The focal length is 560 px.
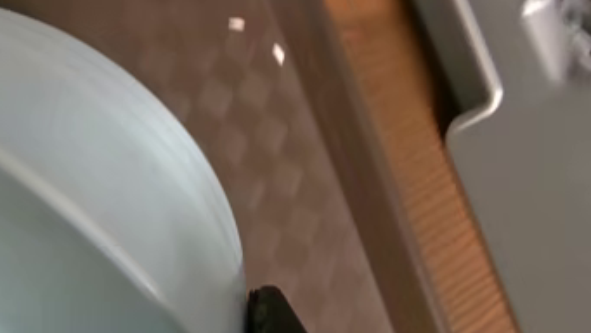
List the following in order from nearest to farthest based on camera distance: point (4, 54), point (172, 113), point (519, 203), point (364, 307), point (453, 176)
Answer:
point (4, 54)
point (172, 113)
point (364, 307)
point (519, 203)
point (453, 176)

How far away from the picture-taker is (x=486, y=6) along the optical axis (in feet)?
0.740

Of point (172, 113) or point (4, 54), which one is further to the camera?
point (172, 113)

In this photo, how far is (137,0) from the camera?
0.194m

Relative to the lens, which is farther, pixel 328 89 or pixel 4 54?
pixel 328 89

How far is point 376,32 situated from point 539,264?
118 millimetres

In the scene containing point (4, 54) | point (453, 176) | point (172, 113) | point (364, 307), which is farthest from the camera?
point (453, 176)

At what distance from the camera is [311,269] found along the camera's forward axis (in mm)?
210

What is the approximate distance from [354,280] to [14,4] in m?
0.155

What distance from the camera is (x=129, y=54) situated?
188 millimetres

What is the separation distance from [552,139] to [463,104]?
5.2cm

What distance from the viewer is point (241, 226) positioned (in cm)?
19.8

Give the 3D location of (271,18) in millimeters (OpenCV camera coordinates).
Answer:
(-10, -60, 224)

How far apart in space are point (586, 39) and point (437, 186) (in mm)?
83

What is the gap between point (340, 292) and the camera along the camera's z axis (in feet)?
0.703

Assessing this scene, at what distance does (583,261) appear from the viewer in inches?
8.90

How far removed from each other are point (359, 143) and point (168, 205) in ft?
0.513

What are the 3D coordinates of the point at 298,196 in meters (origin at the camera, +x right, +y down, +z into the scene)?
(0.001, 0.011, 0.213)

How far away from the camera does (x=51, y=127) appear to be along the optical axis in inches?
2.69

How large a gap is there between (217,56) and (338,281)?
0.095 m

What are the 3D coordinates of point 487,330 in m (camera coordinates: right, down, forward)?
(0.080, 0.068, 0.252)

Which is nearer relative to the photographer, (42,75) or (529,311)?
(42,75)

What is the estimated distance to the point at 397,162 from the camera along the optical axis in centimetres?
24.7
